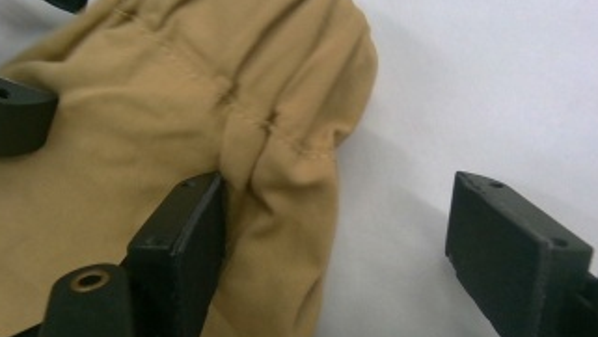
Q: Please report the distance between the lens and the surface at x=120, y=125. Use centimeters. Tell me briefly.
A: In camera coordinates, the surface at x=120, y=125 has a depth of 10.5 cm.
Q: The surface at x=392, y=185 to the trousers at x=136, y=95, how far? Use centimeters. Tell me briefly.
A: The 3D distance between the surface at x=392, y=185 and the trousers at x=136, y=95 comes to 7.7 cm.
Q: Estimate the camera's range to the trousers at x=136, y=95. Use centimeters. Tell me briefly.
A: The distance between the lens and the trousers at x=136, y=95 is 10.5 cm.
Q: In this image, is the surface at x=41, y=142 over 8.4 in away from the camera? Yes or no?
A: No.
